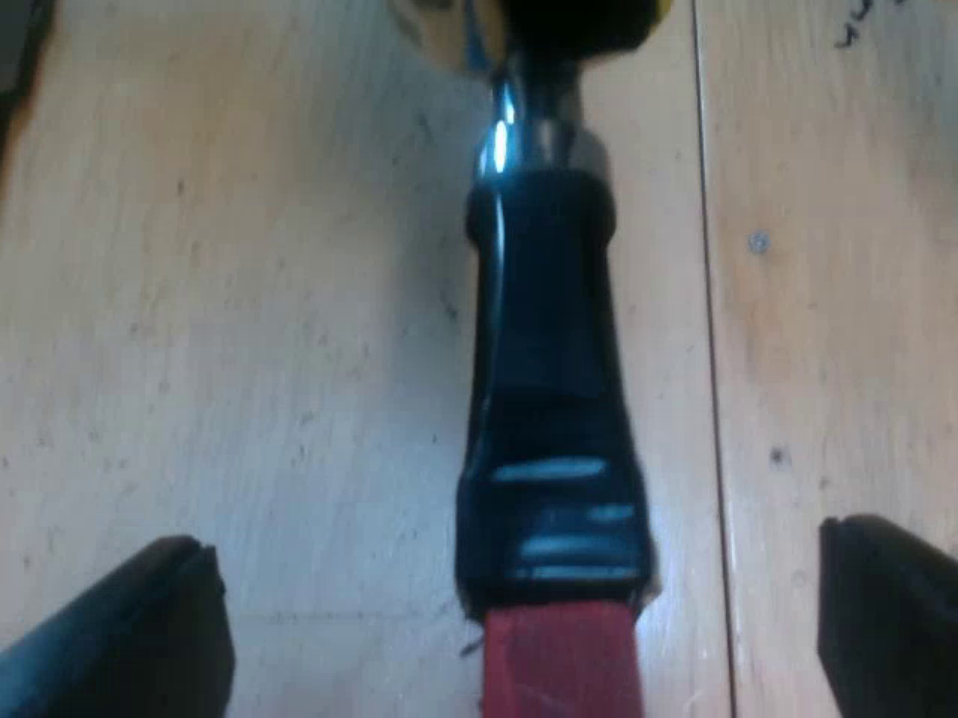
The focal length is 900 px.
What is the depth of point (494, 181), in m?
0.142
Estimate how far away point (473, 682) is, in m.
0.251
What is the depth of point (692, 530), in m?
0.262
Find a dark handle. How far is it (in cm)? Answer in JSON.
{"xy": [550, 504], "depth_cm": 12.1}
